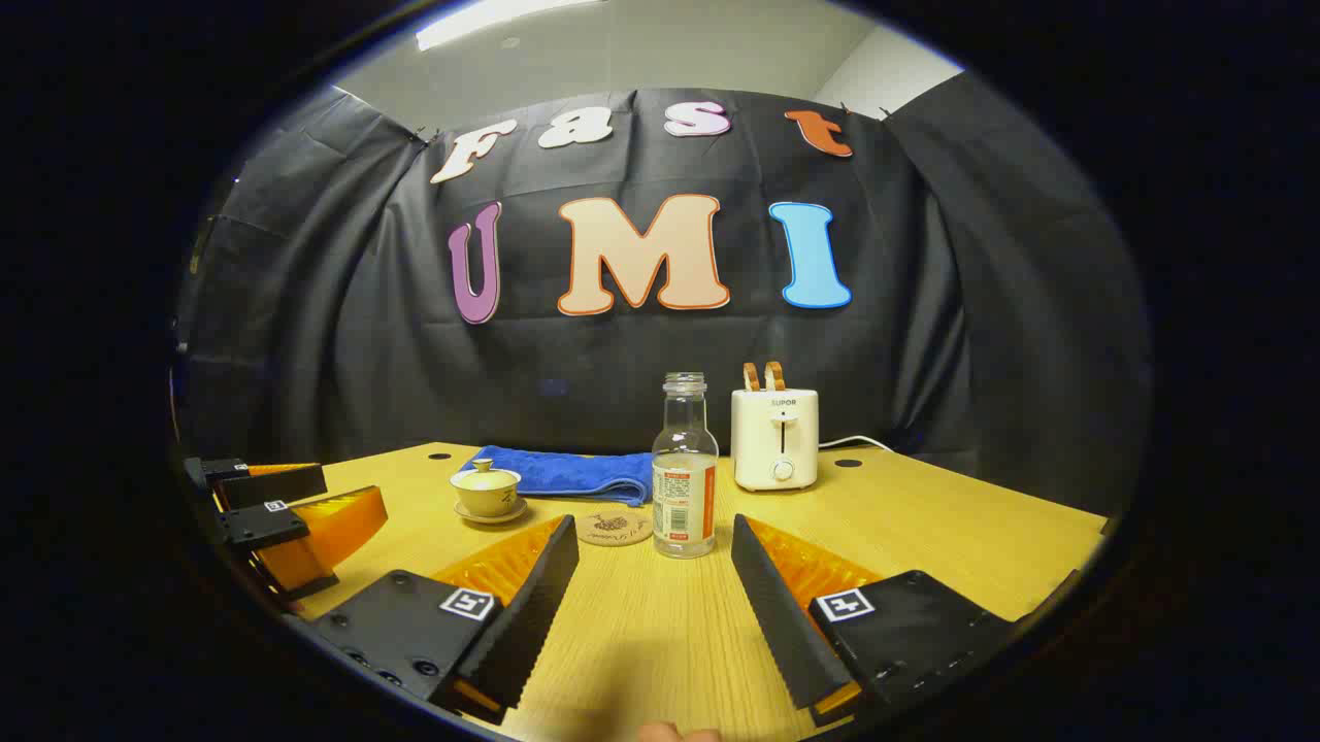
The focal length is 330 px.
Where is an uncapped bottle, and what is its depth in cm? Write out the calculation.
Position in the image: (684, 468)
Opposite edges: (653, 464), (717, 466)
Apparent size = √((717 - 653)² + (466 - 464)²) = 64 px
True size ≈ 5.8 cm
Depth = focal length × true size / apparent size = 330 × 5.8 / 64 = 29.9 cm
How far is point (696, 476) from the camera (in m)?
0.278
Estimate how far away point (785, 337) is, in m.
0.668
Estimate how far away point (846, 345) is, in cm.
64.9
